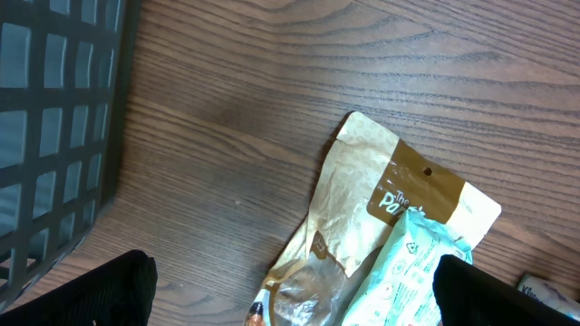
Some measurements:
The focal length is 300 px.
In a top-to-bottom list of what's in the photo, would the shiny crinkled plastic wrapper seen at (379, 181) be placed after the teal packet seen at (393, 302)? Answer in JSON.
Answer:
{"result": "no"}
Does a rightward nudge carry the shiny crinkled plastic wrapper seen at (379, 181) away from the centre or toward the centre of the image? Answer in JSON.
Answer:
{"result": "away from the centre"}
